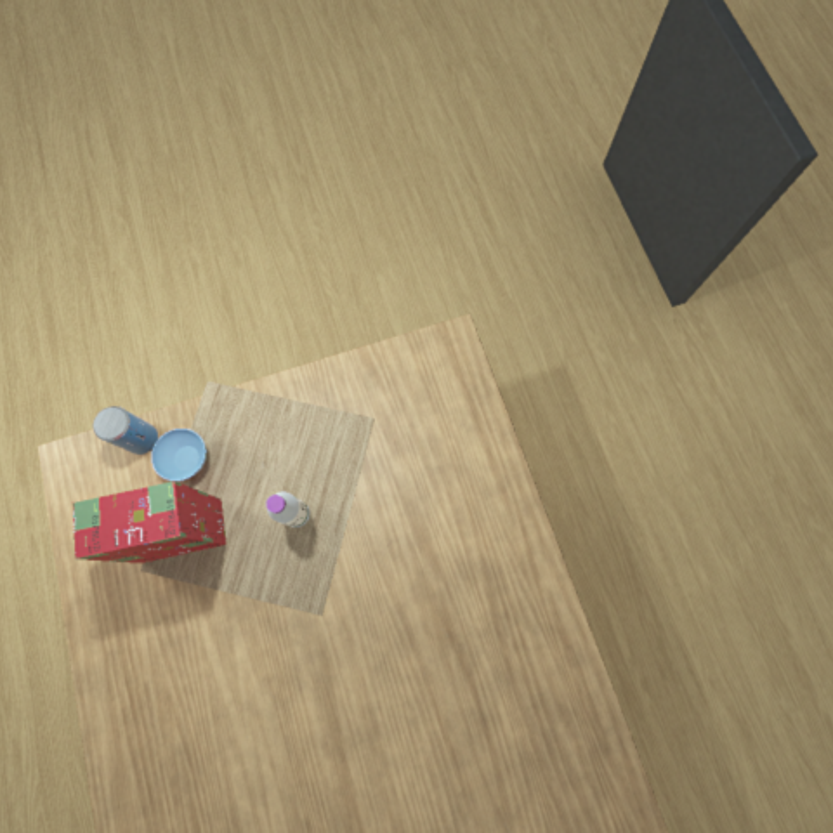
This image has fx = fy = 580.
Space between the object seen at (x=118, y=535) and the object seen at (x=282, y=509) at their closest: 11.2 cm
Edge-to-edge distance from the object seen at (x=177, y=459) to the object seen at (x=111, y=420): 1.9 cm
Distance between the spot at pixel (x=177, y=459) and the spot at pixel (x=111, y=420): 14.6 cm
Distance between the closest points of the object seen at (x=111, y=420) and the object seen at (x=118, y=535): 12.2 cm
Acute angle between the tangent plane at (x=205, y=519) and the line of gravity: 0 deg
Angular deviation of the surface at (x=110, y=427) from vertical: 89 deg
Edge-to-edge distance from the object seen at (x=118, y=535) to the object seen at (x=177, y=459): 4.3 cm
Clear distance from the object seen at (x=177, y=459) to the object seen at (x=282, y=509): 17.1 cm
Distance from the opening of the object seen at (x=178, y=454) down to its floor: 3.8 cm
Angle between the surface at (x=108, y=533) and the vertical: 90 deg
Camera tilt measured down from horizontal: 74 deg
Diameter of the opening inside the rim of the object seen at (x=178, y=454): 9.9 cm
